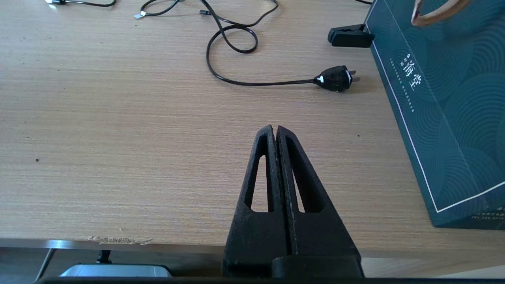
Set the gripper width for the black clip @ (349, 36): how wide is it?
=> 3 cm
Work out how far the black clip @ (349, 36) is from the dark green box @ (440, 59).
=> 15 cm
